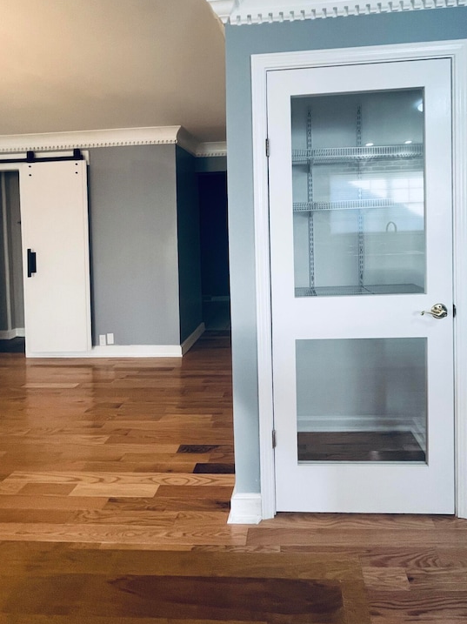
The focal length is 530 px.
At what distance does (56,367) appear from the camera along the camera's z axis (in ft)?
17.6

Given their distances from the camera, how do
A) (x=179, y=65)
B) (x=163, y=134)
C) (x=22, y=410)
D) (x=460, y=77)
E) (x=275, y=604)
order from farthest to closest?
(x=163, y=134) → (x=22, y=410) → (x=179, y=65) → (x=460, y=77) → (x=275, y=604)

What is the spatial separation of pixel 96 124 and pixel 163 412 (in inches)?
117

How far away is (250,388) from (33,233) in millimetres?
4116

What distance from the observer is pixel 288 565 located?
2024 mm

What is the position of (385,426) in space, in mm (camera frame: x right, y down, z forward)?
(687, 517, 2399)

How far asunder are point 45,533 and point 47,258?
3854 millimetres

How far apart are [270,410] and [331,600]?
2.57 feet

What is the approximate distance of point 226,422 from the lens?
3652mm

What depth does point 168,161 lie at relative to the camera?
5472 millimetres

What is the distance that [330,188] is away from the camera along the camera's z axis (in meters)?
2.31

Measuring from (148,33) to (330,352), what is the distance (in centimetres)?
196

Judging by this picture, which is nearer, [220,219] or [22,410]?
[22,410]

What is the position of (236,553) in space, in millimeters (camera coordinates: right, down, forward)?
(15, 947, 2121)

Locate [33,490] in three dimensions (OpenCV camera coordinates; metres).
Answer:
(-1.01, 0.90, 2.74)

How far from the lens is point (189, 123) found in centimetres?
524

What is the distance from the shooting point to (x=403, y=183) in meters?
2.28

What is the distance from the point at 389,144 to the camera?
2273 millimetres

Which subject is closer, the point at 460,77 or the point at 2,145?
the point at 460,77

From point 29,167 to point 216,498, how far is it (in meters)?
4.34

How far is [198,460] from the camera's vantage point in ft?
9.95

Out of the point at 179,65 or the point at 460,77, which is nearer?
the point at 460,77

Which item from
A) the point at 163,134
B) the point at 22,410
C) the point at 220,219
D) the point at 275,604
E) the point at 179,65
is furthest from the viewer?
the point at 220,219
